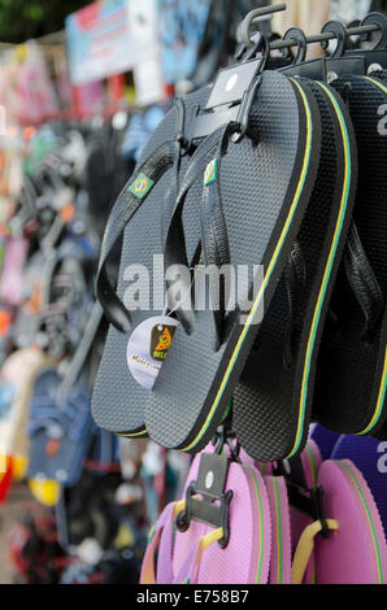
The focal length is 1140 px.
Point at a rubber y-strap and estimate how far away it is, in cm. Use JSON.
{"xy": [122, 221], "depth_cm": 85.0}
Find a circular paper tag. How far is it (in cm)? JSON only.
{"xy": [149, 348], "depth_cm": 81.0}
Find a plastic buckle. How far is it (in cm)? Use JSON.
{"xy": [208, 497], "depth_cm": 90.4}
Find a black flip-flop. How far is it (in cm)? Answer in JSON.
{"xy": [300, 300], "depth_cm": 78.8}
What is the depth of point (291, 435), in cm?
78.9
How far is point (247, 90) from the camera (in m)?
0.774
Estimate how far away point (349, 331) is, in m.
0.810
